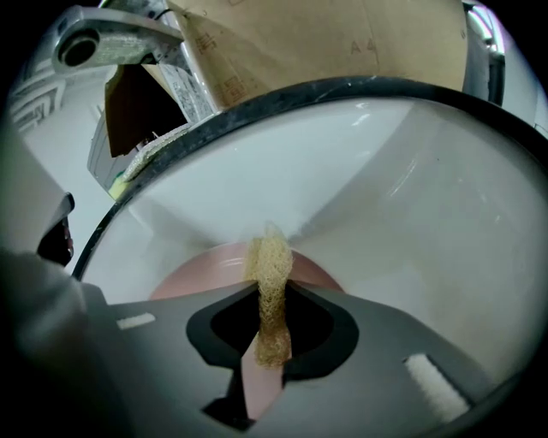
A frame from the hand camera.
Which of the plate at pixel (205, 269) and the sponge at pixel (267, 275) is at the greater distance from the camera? The plate
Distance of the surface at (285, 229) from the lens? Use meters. Roughly 0.146 m
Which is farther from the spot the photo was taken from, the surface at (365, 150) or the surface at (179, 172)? The surface at (179, 172)
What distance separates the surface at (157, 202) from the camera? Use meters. Roughly 0.140 m
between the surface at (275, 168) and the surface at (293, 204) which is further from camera The surface at (293, 204)
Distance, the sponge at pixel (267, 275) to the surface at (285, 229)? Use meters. Roughly 0.062 m
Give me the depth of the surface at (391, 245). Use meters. Roughly 0.097 m
